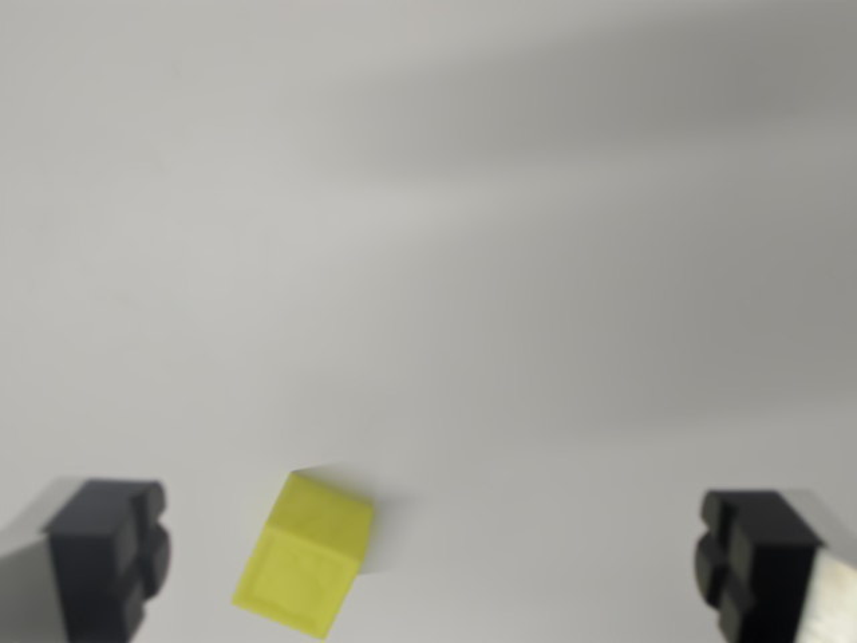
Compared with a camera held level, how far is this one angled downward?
74°.
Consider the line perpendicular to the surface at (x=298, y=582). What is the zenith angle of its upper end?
5°.
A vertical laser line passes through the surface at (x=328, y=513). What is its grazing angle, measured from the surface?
1°.
